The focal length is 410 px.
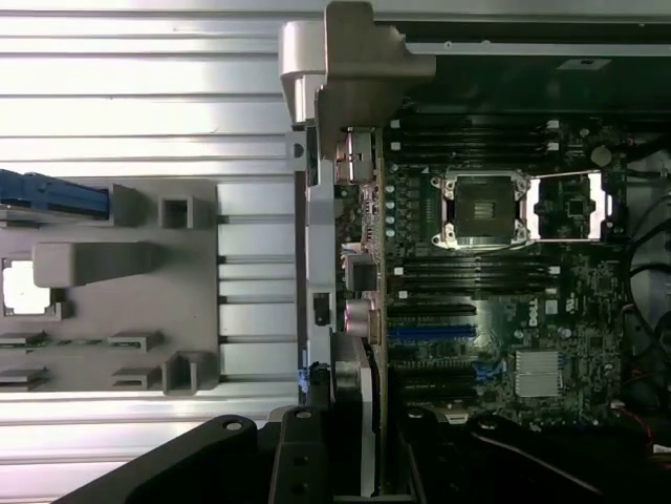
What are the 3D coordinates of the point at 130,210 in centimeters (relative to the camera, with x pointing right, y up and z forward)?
(-19.3, 4.4, 38.8)

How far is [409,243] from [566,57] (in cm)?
19.5

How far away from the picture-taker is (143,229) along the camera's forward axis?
1.316 ft

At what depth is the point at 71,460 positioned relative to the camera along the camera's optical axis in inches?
16.25

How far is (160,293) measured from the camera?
404 millimetres

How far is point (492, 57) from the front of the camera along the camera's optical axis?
248mm

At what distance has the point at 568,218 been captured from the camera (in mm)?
397

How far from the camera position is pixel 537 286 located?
39.3 centimetres

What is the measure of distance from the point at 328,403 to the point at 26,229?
0.41 m

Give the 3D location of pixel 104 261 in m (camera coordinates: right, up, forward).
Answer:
(-0.171, -0.004, 0.305)

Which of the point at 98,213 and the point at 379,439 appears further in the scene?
the point at 98,213

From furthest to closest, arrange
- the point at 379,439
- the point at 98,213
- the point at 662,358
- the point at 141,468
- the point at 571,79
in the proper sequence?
1. the point at 662,358
2. the point at 98,213
3. the point at 571,79
4. the point at 379,439
5. the point at 141,468

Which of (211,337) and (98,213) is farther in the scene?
(211,337)

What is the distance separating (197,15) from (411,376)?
40.8 centimetres

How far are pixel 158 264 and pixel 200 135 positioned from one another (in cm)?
13.2

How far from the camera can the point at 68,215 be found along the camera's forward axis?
1.059ft

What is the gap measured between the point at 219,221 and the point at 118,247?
0.10 metres

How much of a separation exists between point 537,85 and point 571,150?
0.372ft

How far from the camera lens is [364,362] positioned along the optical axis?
0.404ft

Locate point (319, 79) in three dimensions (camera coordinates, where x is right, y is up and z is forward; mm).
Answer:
(-9, 104, 241)

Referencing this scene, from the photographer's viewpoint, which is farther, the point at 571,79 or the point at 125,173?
the point at 125,173

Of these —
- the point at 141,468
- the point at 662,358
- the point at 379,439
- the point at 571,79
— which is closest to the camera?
the point at 141,468

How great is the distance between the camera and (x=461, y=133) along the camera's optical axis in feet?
1.28
